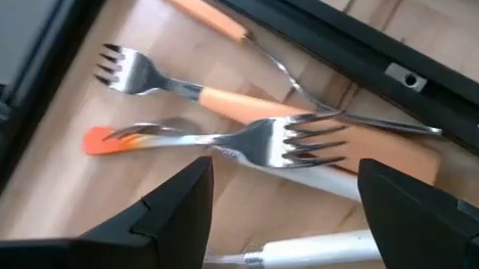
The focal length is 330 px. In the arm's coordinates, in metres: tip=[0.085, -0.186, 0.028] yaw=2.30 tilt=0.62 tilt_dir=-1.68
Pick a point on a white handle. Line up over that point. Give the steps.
White handle: pixel (318, 249)
Going straight down, the gripper lands at: (323, 163)
Gap right in the image ≈ -0.003 m
Gap up in the image ≈ -0.036 m
Image right, in the arm's axes = (cos(yaw), sin(yaw)) = (cos(2.30), sin(2.30)) = (-0.666, 0.746)
Image up, in the arm's axes = (-sin(yaw), cos(yaw)) = (-0.746, -0.666)
Move = gap right * image right + gap up * image up = -0.003 * (-0.666, 0.746) + (-0.036) * (-0.746, -0.666) = (0.029, 0.022) m
Goal = tip + move = (0.085, -0.186) + (0.029, 0.022) = (0.114, -0.164) m
Distance to move = sqrt(0.029^2 + 0.022^2) = 0.036 m
Lined up before the move (within 0.02 m)? 0.036 >= 0.02, so no
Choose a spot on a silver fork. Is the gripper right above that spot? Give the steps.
Silver fork: pixel (277, 144)
Going straight down, the gripper lands at: (323, 163)
Gap right in the image ≈ -0.018 m
Gap up in the image ≈ 0.008 m
Image right, in the arm's axes = (cos(yaw), sin(yaw)) = (cos(2.30), sin(2.30)) = (-0.666, 0.746)
Image up, in the arm's axes = (-sin(yaw), cos(yaw)) = (-0.746, -0.666)
Move = gap right * image right + gap up * image up = -0.018 * (-0.666, 0.746) + 0.008 * (-0.746, -0.666) = (0.006, -0.019) m
Goal = tip + move = (0.085, -0.186) + (0.006, -0.019) = (0.091, -0.205) m
Distance to move = sqrt(0.006^2 + (-0.019)^2) = 0.01992 m
Lined up (within 0.02 m)? 0.01992 < 0.02, so yes
